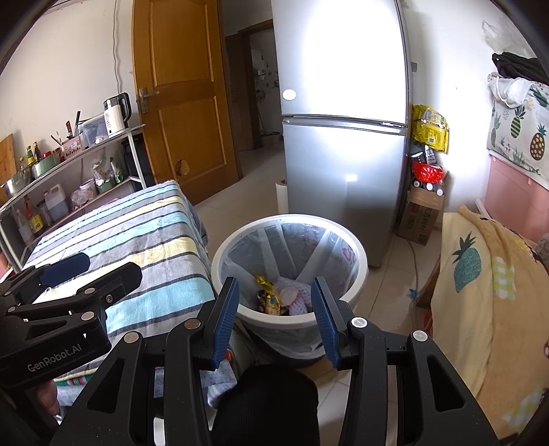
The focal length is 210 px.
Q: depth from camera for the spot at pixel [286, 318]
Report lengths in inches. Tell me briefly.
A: Roughly 9 inches from the viewpoint.
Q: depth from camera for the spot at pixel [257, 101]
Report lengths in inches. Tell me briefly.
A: Roughly 114 inches from the viewpoint.
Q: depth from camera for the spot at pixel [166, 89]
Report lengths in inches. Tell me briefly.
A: Roughly 41 inches from the viewpoint.
